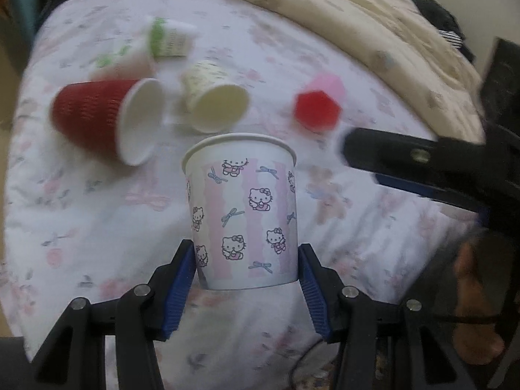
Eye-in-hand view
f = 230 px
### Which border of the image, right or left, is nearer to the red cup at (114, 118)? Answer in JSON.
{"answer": "left"}

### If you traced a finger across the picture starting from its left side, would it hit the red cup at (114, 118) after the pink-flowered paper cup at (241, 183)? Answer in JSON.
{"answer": "no"}

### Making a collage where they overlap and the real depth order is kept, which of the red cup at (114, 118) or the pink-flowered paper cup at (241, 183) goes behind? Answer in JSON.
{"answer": "the red cup"}

